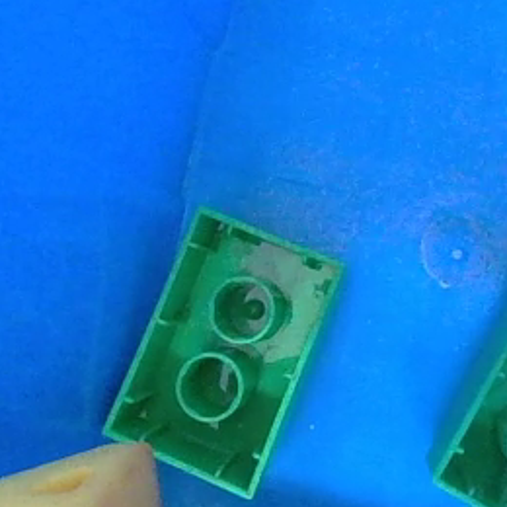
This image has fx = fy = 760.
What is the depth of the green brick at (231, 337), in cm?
15.0
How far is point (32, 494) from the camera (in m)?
0.08
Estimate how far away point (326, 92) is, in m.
0.18
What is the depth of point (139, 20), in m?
0.13
